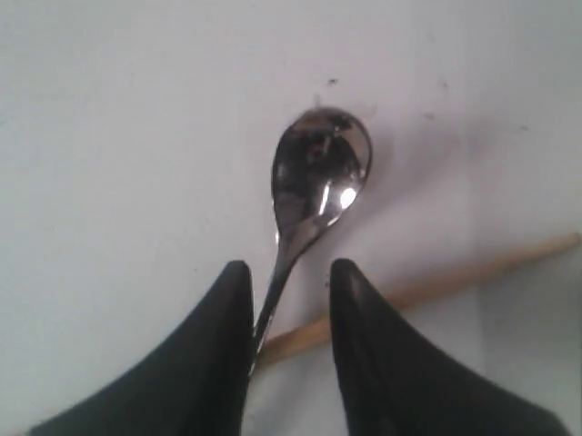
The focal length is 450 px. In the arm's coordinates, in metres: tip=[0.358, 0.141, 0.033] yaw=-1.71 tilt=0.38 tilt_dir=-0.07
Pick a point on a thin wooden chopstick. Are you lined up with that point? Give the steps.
Thin wooden chopstick: pixel (454, 275)
Spot straight below the gripper: (288, 296)
Offset right in the image ≈ 0.055 m
Offset up in the image ≈ 0.008 m
Image right, in the arm's axes = (cos(yaw), sin(yaw)) = (cos(-1.71), sin(-1.71)) = (-0.139, -0.990)
Image up, in the arm's axes = (-sin(yaw), cos(yaw)) = (0.990, -0.139)
Move = offset right × image right + offset up × image up = 0.055 × (-0.139, -0.990) + 0.008 × (0.990, -0.139) = (0.000, -0.056) m
Goal = tip + move = (0.358, 0.141) + (0.000, -0.056) = (0.358, 0.085) m
Length of the move = √(0.000² + (-0.056)²) = 0.056 m
Lined up (within 0.02 m)? 0.056 ≥ 0.02, so no
